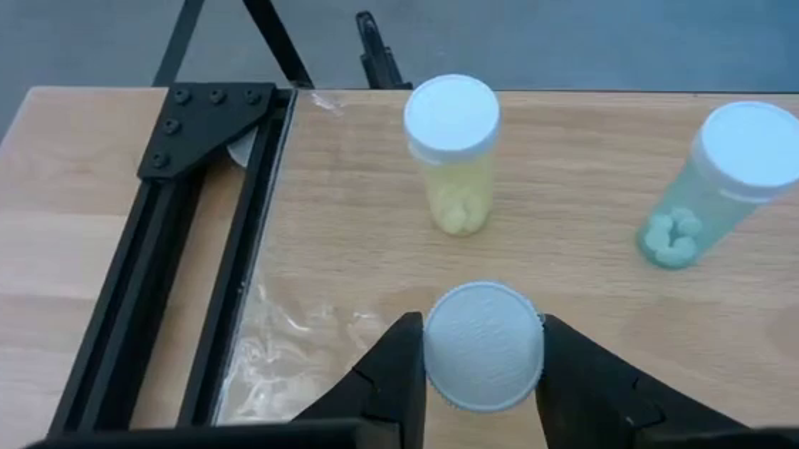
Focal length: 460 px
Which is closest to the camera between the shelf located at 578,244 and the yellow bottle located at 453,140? The yellow bottle
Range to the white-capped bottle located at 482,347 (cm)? 9.9 cm
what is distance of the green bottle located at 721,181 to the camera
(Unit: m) 0.116 m
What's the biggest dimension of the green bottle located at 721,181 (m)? 0.062 m
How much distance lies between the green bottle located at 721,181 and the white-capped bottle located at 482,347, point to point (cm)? 7.5 cm
